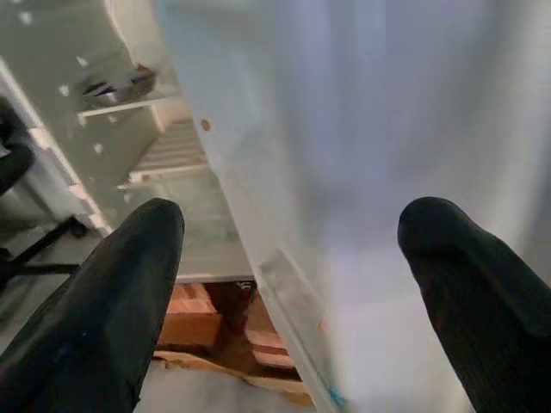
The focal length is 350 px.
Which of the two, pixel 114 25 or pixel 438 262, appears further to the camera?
pixel 114 25

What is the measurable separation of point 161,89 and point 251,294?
2.013 ft

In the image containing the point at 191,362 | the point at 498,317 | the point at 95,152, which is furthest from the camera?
the point at 191,362

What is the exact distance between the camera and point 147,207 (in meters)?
0.09

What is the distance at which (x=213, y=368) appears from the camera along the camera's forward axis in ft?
2.86

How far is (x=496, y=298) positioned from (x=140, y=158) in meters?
0.89

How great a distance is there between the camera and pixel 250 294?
3.325 ft

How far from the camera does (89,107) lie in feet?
2.26

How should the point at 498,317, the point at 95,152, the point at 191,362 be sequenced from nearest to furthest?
the point at 498,317 → the point at 95,152 → the point at 191,362

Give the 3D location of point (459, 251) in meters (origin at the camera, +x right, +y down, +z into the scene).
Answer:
(0.039, 0.011, 0.075)

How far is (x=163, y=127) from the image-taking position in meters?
0.94

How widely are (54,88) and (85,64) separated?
10.3 centimetres

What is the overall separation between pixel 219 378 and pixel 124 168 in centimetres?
55.9

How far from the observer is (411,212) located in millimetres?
94

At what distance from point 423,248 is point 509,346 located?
0.093 ft

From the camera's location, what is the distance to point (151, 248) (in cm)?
7.7

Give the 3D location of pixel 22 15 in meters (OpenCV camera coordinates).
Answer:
(-0.420, -0.310, 0.582)

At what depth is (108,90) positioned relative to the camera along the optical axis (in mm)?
652

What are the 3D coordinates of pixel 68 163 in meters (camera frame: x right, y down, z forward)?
(-0.391, -0.073, 0.657)

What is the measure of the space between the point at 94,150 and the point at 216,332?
52.5 cm

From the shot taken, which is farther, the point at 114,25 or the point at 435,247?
the point at 114,25

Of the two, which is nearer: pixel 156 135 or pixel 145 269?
pixel 145 269

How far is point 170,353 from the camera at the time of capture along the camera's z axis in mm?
878
